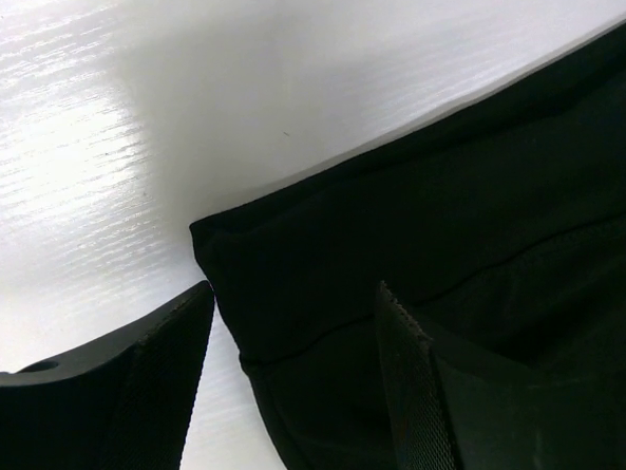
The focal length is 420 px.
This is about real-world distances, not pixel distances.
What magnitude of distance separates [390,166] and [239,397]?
13.0cm

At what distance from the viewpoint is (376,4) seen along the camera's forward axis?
140 mm

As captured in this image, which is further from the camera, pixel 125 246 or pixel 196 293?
pixel 125 246

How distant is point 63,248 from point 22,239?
14 mm

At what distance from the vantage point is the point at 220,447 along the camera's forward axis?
21.0 centimetres

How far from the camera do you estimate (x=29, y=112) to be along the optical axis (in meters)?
0.131

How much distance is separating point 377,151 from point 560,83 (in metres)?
0.077

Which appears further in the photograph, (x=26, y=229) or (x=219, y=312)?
(x=219, y=312)

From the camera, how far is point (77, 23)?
0.409ft

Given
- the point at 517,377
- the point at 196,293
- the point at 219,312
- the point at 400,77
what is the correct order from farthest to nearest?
the point at 219,312 → the point at 400,77 → the point at 196,293 → the point at 517,377

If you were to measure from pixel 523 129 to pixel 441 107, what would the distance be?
0.119 ft

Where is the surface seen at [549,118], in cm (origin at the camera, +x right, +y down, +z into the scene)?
(9.5, -4.7, 16.7)

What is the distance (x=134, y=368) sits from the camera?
79 mm

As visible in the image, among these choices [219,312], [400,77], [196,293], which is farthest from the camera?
[219,312]

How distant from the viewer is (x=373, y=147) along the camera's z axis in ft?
0.528

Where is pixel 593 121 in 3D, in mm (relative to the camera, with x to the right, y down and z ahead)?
(116, -47, 172)

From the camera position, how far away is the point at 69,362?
75 millimetres

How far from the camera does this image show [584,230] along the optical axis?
193 mm

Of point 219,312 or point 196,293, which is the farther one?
point 219,312

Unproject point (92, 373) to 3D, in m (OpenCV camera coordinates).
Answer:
(-0.036, 0.023, 0.067)

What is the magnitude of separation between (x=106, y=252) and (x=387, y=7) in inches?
5.30

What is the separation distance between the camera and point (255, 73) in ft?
0.462

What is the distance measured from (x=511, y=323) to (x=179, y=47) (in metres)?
0.194
